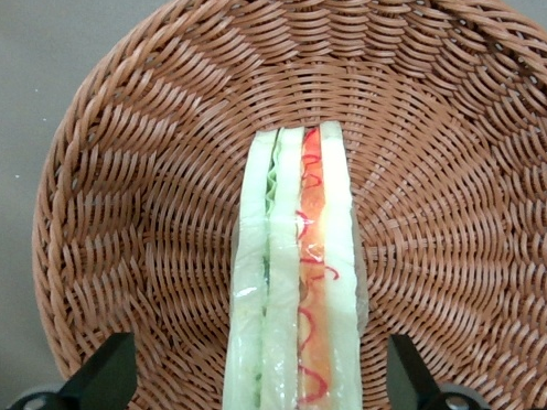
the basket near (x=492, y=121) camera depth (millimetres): 224
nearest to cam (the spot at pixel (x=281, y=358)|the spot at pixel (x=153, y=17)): spot at pixel (x=281, y=358)
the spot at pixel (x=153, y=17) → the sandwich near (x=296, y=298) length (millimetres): 142
